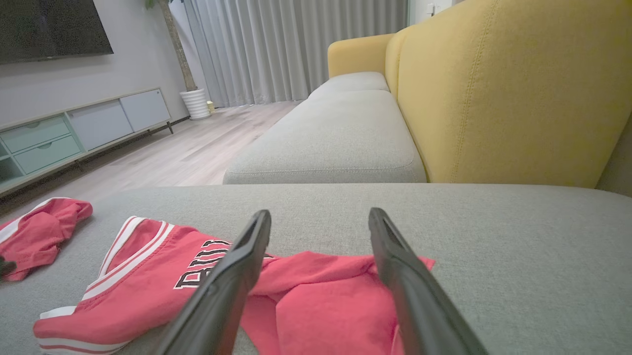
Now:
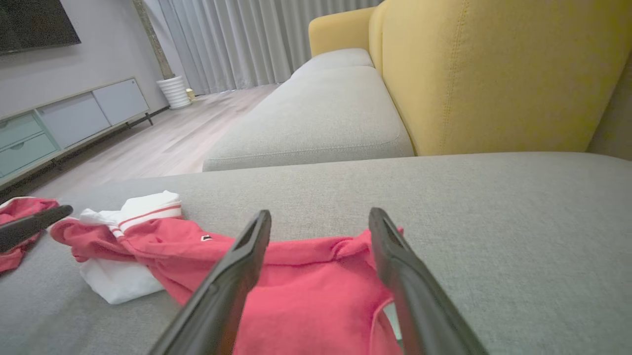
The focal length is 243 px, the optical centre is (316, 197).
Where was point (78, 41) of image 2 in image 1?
[110, 51]
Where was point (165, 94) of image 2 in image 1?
[187, 105]
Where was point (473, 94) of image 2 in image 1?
[485, 128]
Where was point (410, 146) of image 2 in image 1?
[422, 172]
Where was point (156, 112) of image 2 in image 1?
[177, 121]
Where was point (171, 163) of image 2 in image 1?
[188, 171]
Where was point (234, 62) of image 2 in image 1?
[254, 78]
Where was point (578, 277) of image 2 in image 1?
[578, 308]
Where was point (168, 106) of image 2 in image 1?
[188, 116]
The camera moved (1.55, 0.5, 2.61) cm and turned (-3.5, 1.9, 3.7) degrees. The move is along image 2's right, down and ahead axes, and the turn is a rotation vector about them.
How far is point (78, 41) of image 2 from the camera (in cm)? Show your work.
Match in image 1: (110, 51)
Lens distortion: too large to triangulate
Depth ≈ 213.5 cm
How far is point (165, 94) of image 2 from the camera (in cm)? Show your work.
Match in image 1: (187, 105)
Lens distortion: small
Corrected for the turn = (187, 105) rotated by (3.5, -1.9, -3.7) degrees = (167, 95)
Disparity in x = 167 - 165 = 2 px, too small to triangulate
Depth ≈ 312.2 cm
